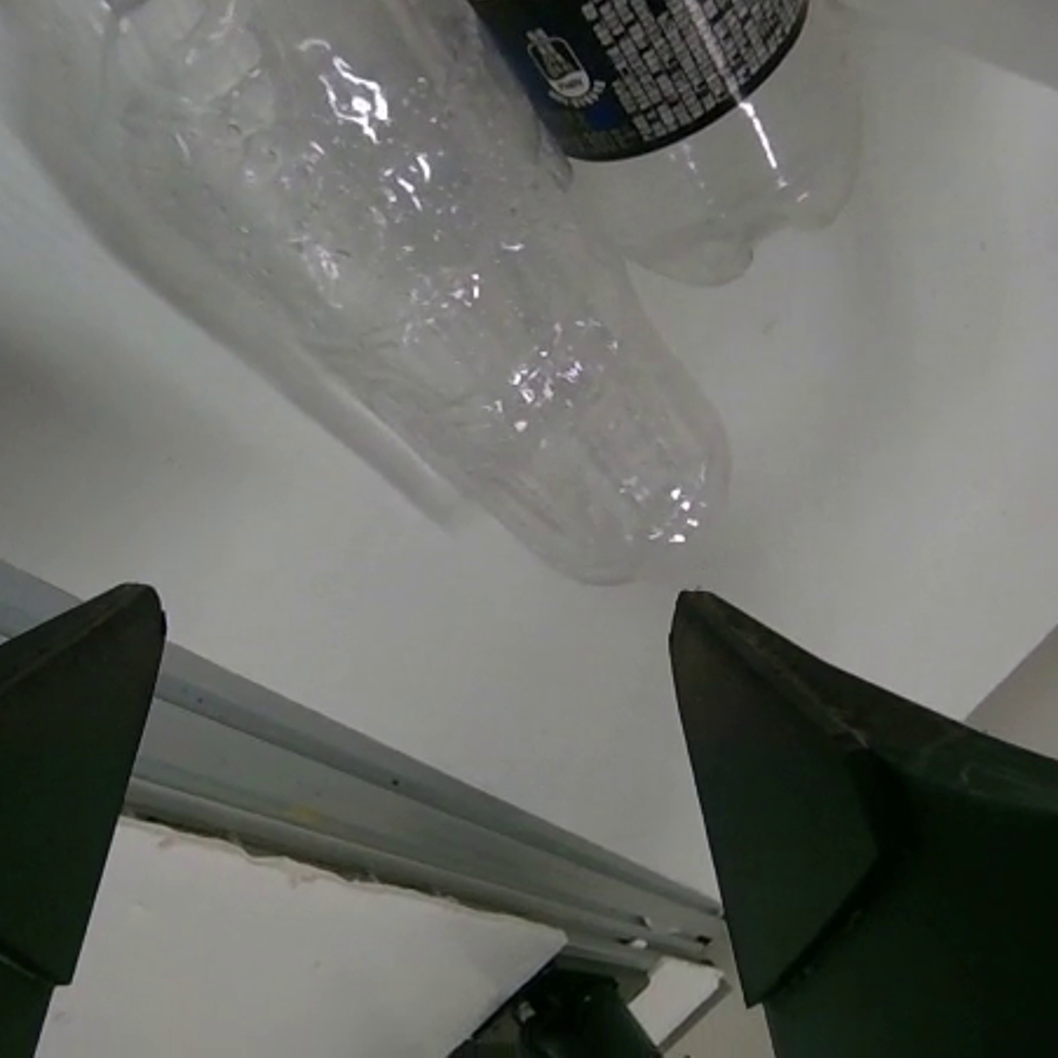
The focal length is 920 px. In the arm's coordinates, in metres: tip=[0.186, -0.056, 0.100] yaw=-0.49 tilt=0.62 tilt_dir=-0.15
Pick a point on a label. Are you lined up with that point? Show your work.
Label: pixel (636, 43)
Where the gripper would land if lowered straight down: (199, 367)
Offset right in the picture ≈ 0.069 m
Offset up in the picture ≈ 0.068 m
Picture right, in the arm's axes = (cos(yaw), sin(yaw)) = (cos(-0.49), sin(-0.49)) = (0.882, -0.471)
Picture up, in the arm's axes = (-sin(yaw), cos(yaw)) = (0.471, 0.882)
Move = offset right * picture right + offset up * picture up = 0.069 * (0.882, -0.471) + 0.068 * (0.471, 0.882) = (0.093, 0.027) m
Target = tip + move = (0.186, -0.056) + (0.093, 0.027) = (0.279, -0.029) m
Distance to move = sqrt(0.093^2 + 0.027^2) = 0.097 m
Lined up (within 0.02 m)? 0.097 >= 0.02, so no
